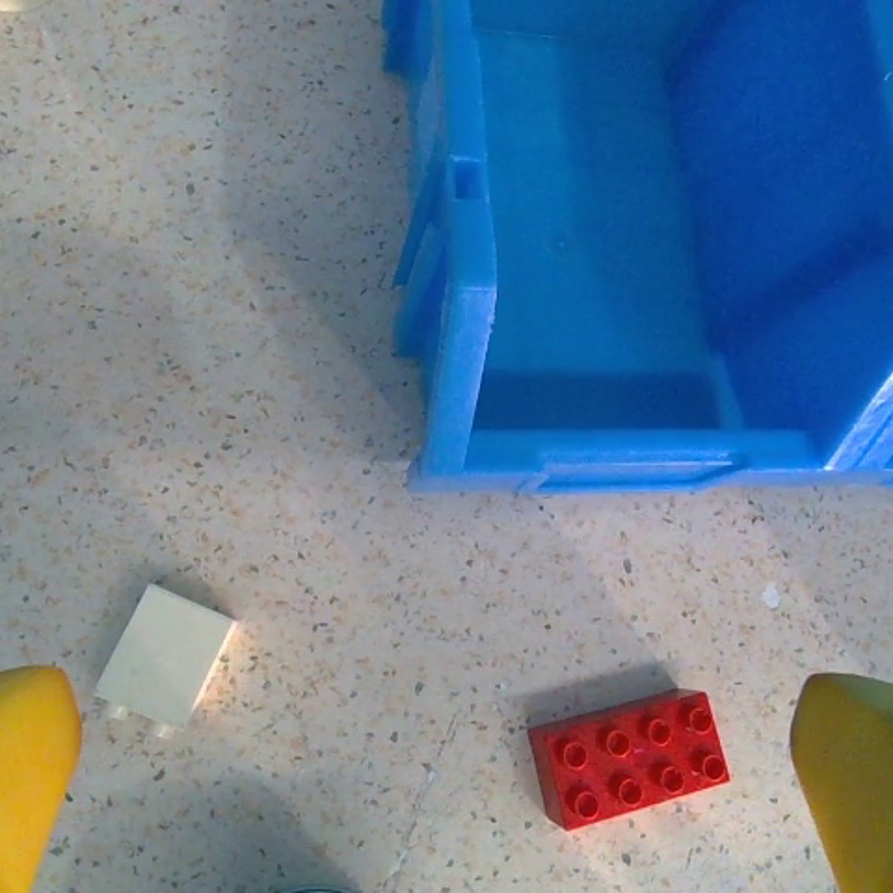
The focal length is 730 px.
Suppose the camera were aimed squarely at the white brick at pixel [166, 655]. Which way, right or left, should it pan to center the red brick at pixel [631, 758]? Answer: Right
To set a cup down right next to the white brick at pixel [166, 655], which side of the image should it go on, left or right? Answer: Left
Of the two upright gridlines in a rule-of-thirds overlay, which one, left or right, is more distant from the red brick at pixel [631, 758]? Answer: Left
